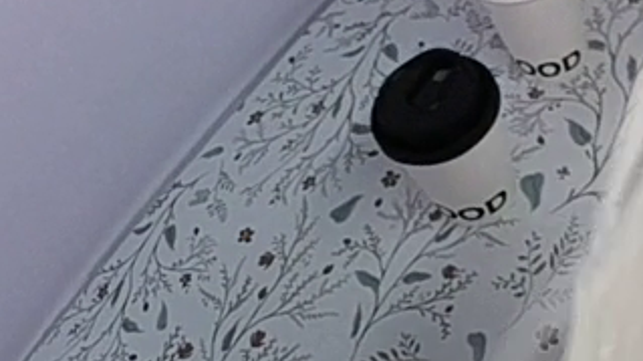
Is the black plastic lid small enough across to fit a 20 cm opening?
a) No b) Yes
b)
